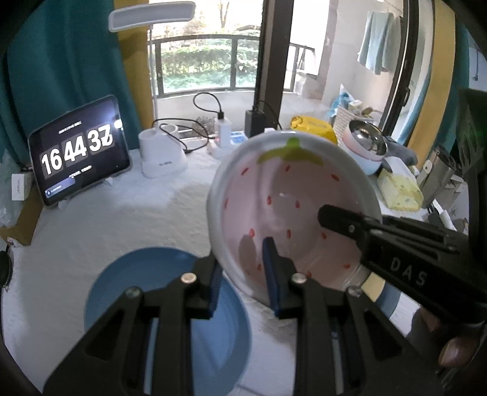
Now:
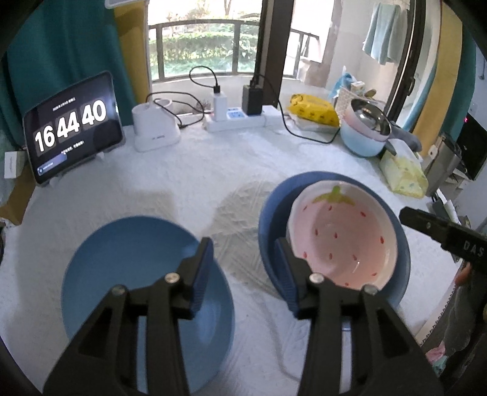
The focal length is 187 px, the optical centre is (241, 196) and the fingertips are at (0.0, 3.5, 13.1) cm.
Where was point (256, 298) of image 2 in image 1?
[267, 315]
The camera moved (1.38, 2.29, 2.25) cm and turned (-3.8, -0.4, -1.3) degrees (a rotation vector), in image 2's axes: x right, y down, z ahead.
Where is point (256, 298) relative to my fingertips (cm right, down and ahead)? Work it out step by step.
Same point in image 1: (267, 315)
Lens distortion: too large to triangulate
Estimated depth ≈ 17.9 cm
Right of the camera ≈ 1.6 cm
Down from the camera ≈ 10.9 cm
From the fingertips = (right, down, depth) - fingertips = (1.6, 10.9, 17.9) - (0.0, 3.5, 13.1) = (1.6, 7.4, 4.8) cm
Is that point where the fingertips would close? no
